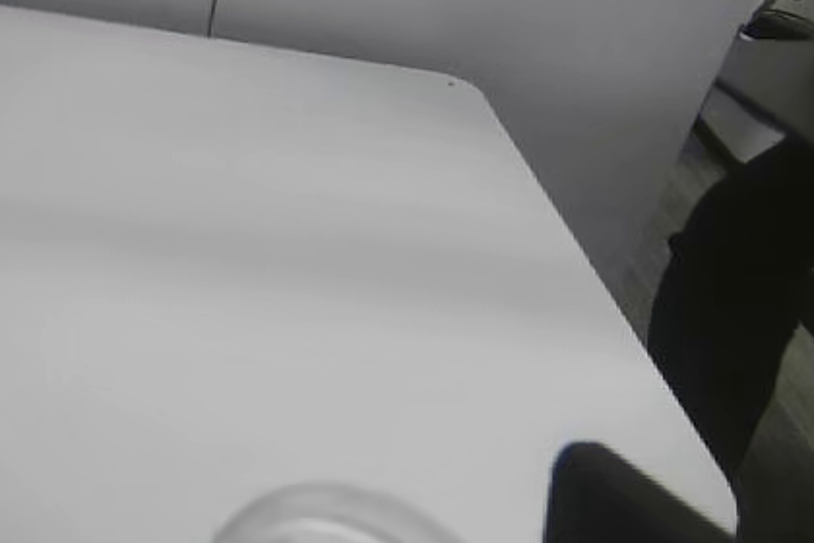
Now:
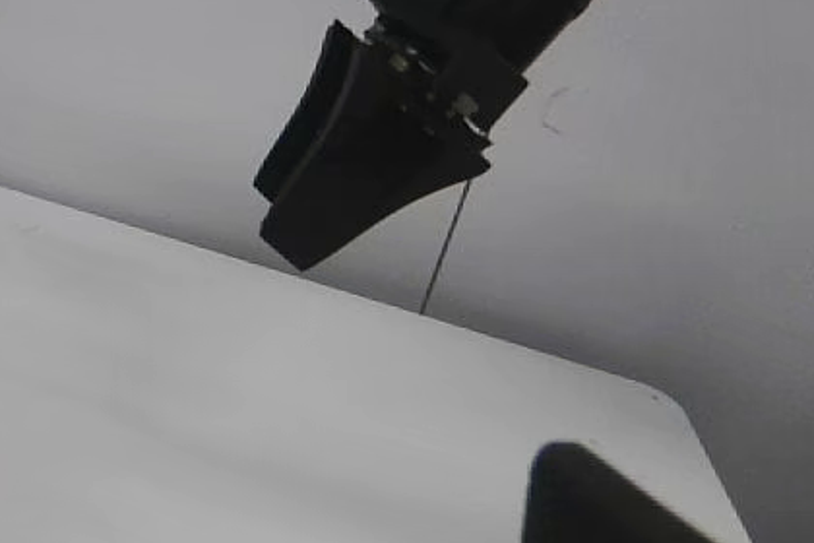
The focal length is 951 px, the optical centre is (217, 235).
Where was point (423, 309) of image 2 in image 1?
[208, 32]
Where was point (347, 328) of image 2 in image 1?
[117, 60]
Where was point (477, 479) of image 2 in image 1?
[266, 189]
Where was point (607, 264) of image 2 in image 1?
out of view
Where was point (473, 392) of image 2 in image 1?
[260, 105]
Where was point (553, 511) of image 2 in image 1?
on the gripper
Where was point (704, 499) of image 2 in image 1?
[501, 171]
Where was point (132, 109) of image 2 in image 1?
out of view
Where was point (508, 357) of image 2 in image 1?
[297, 67]
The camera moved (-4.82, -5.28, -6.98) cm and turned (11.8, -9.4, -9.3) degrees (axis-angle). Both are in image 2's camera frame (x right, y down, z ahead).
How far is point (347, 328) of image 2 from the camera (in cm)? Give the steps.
In image 1: (117, 60)
Lens distortion: small
Corrected for the turn = (117, 60) rotated by (-11.8, 9.4, 9.3) degrees = (287, 257)
Shift in y = 257 - 328 = -71 px
Pixels from centre = 257 - 235 = 22 px
Depth = (focal length * move down - pixels from centre * move ahead) / shift = (951 * (-5.28) - 22 * (-6.98)) / (-71) = (-5021.28 - (-153.56)) / (-71) = -4867.72 / (-71) = 68.6 cm
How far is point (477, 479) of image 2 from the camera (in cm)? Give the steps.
In image 1: (266, 189)
Lens distortion: small
Corrected for the turn = (266, 189) rotated by (-11.8, 9.4, 9.3) degrees = (417, 409)
Shift in y = 409 - 479 = -70 px
Pixels from centre = 409 - 235 = 174 px
Depth = (focal length * move down - pixels from centre * move ahead) / shift = (951 * (-5.28) - 174 * (-6.98)) / (-70) = (-5021.28 - (-1214.52)) / (-70) = -3806.76 / (-70) = 54.4 cm
